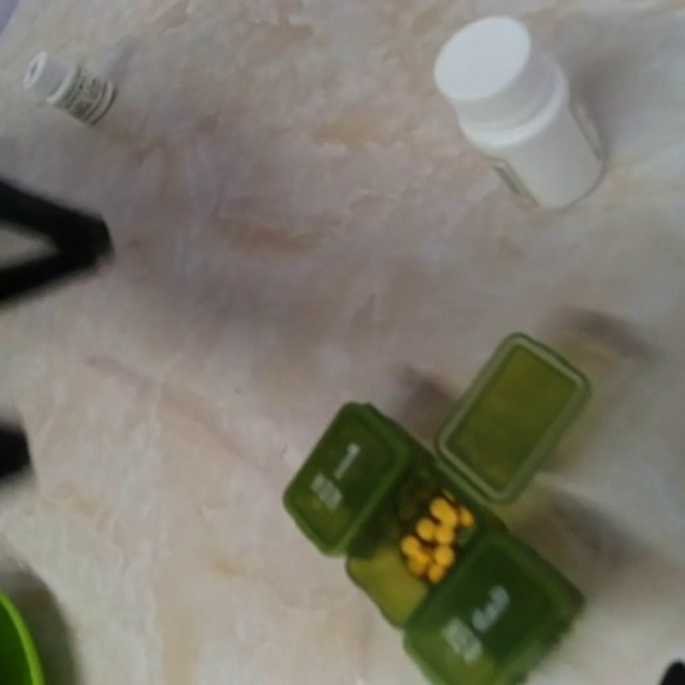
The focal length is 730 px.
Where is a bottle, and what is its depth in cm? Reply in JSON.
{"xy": [513, 103], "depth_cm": 18.2}
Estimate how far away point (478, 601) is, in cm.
17.1
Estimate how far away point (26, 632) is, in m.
0.290
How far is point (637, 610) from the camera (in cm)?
17.0
